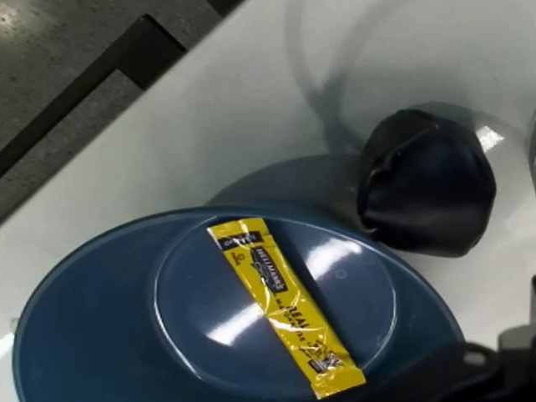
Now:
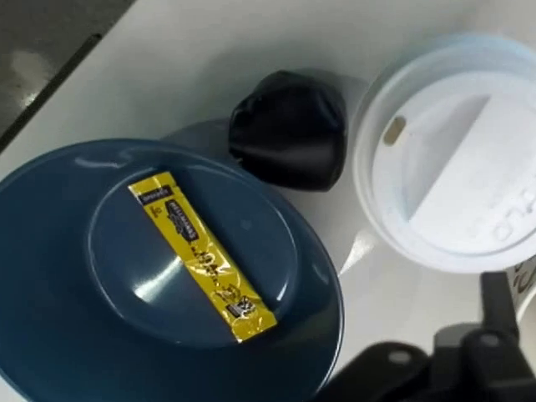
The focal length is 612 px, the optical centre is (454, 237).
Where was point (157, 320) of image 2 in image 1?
[225, 371]
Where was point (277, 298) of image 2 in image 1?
[367, 354]
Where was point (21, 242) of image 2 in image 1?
[86, 304]
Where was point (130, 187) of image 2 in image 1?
[210, 229]
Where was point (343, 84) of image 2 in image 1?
[477, 121]
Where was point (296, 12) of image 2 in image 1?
[436, 36]
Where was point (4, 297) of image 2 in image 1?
[63, 367]
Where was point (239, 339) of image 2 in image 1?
[319, 394]
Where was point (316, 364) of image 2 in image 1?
out of view
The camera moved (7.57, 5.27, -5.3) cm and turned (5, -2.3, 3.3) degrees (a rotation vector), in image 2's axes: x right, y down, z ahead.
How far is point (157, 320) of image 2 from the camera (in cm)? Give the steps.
Match in image 1: (225, 371)
Lens distortion: small
Corrected for the turn = (225, 371) rotated by (-5, 2.3, -3.3) degrees = (257, 438)
Disparity in y = 438 - 320 = 118 px
Pixels from centre = 438 - 237 = 201 px
Depth = (focal length * move down - pixels from centre * move ahead) / disparity = (612 * 5.27 - 201 * (-5.3)) / 118 = (3225.24 - (-1065.3)) / 118 = 4290.54 / 118 = 36.4 cm
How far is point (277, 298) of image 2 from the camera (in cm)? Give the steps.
Match in image 1: (367, 354)
Lens distortion: small
Corrected for the turn = (367, 354) rotated by (-5, 2.3, -3.3) degrees = (399, 414)
Disparity in x = 399 - 277 = 122 px
Pixels from centre = 399 - 454 = -55 px
Depth = (focal length * move right - pixels from centre * move ahead) / disparity = (612 * 7.57 - (-55) * (-5.3)) / 122 = (4632.84 - 291.5) / 122 = 4341.34 / 122 = 35.6 cm
